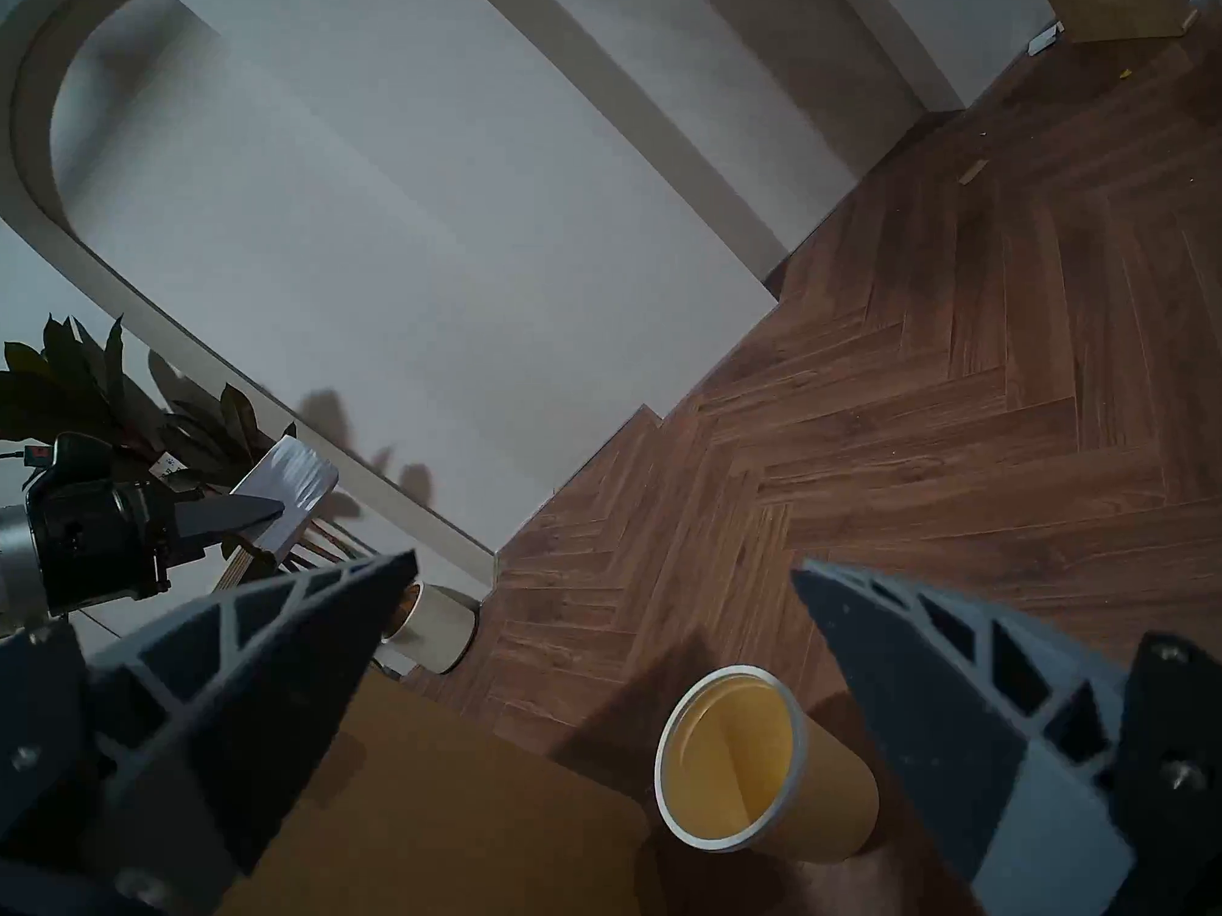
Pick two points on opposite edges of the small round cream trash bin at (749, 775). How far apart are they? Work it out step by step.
Physical span ≈ 26.2 cm
Opposite edges: (676, 707), (834, 861)
Span in the image = √((834 − 676)² + (861 − 707)²) = 221 px
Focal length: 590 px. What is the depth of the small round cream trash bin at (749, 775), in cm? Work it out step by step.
Distance from the camera = focal length × physical span ÷ span in the image = 590 × 26.2 ÷ 221 = 69.9 cm
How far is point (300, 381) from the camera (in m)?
1.81
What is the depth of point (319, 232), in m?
1.66
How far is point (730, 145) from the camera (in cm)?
172.8
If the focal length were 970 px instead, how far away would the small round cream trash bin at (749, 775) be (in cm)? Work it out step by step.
Distance from the camera = focal length × physical span ÷ span in the image = 970 × 26.2 ÷ 221 = 115.0 cm
